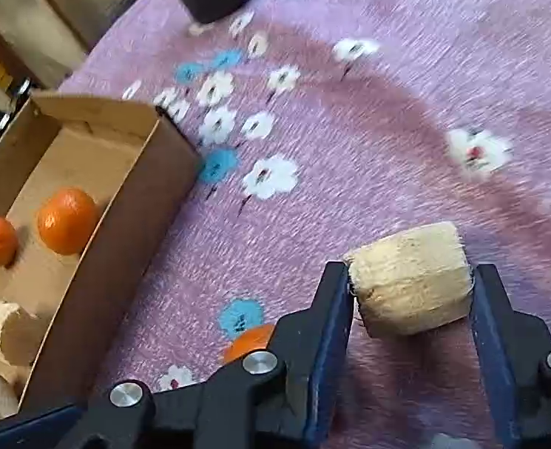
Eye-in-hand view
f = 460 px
the point at [498, 334] depth estimate (centimetres):
8.5
line length the point at [163, 66] to the point at [160, 198] (centimetres):
14.1
the point at [396, 379] depth (centimetres):
12.6
closer to camera (the point at [309, 63] vs the point at [484, 326]):
point at [484, 326]
deeper of the point at [57, 265] and the point at [160, 198]:
point at [57, 265]
the point at [163, 66] camera range (centimetres):
30.1
